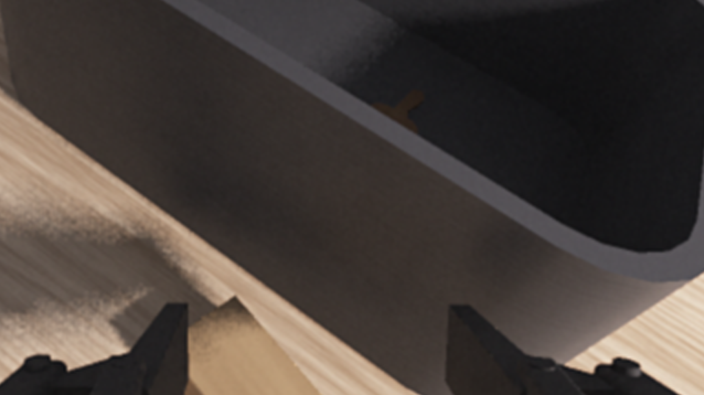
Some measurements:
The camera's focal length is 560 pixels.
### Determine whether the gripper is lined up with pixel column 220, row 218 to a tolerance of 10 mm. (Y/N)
N

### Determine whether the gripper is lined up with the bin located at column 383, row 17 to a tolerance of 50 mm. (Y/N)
N

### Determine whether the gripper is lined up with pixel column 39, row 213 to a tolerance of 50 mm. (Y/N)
N

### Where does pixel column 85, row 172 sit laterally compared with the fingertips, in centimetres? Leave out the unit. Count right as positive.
-8.2

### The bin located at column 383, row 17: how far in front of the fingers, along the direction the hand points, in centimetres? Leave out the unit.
20.7

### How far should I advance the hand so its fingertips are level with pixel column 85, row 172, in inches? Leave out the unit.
3.1

